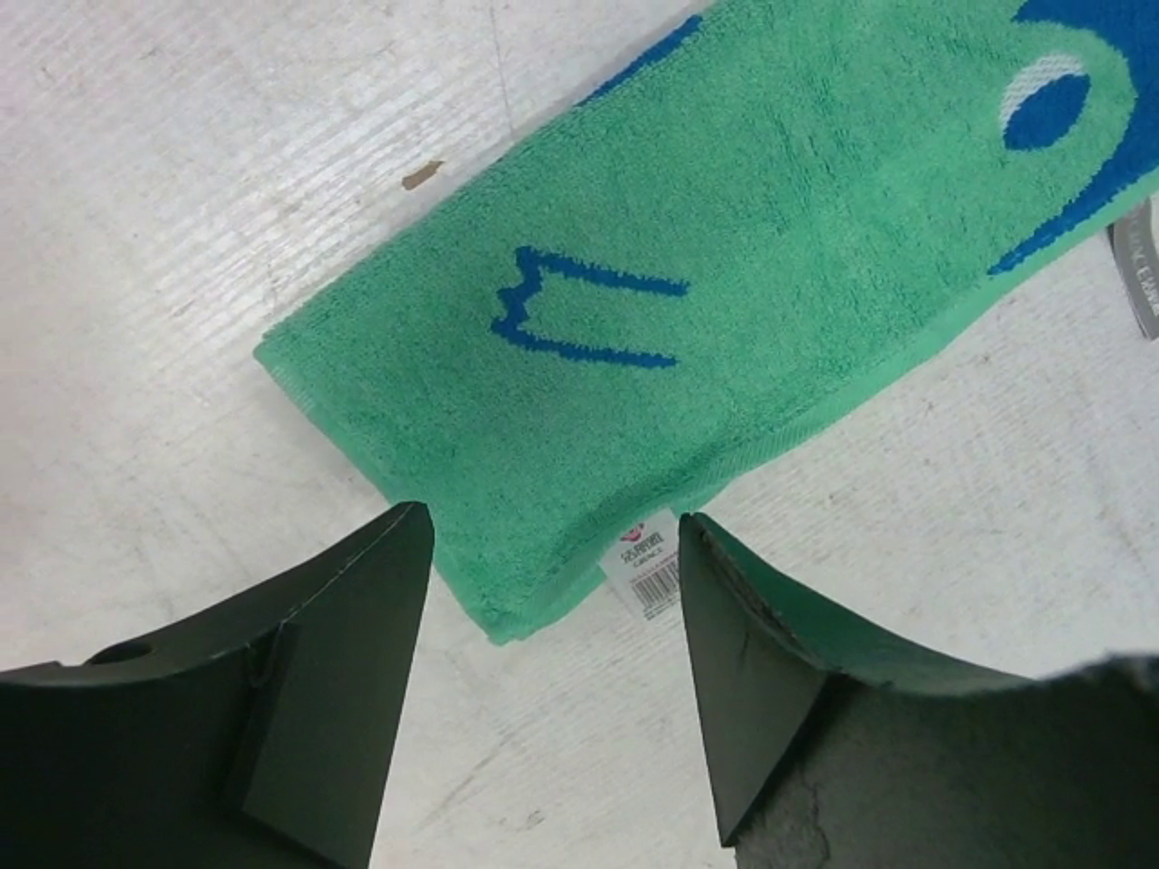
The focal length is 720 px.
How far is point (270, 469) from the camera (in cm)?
21.2
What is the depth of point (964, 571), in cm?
26.9
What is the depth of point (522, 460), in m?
0.224
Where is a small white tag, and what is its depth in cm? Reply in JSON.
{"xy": [643, 554], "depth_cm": 24.2}
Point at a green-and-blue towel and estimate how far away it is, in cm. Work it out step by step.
Position in the image: (761, 254)
Opposite edges: (626, 68), (868, 398)
Size in pixels = sqrt((868 - 626)**2 + (398 - 68)**2) = 409 px
True size ~ 12.8 cm
Distance = focal length * true size / size in pixels = 720 * 12.8 / 409 = 22.5 cm
